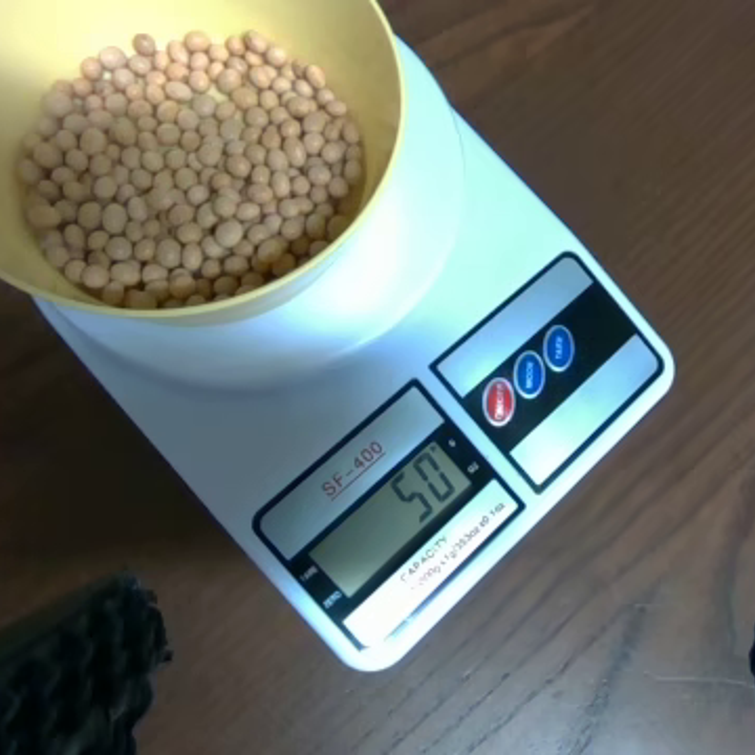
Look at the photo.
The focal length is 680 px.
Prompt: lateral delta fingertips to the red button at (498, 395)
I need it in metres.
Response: right: 0.011 metres

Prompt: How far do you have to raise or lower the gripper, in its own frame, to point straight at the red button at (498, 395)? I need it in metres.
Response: down: 0.033 metres

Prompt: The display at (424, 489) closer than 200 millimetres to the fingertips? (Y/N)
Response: Y

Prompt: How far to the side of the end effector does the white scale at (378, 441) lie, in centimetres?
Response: left: 2.7 centimetres

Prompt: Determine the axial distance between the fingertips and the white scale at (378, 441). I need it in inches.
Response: roughly 4.5 inches

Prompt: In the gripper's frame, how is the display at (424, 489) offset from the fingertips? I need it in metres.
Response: left: 0.013 metres, down: 0.055 metres, forward: 0.108 metres

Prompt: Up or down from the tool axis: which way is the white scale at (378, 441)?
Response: down

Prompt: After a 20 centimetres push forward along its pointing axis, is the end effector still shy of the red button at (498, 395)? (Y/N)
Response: N

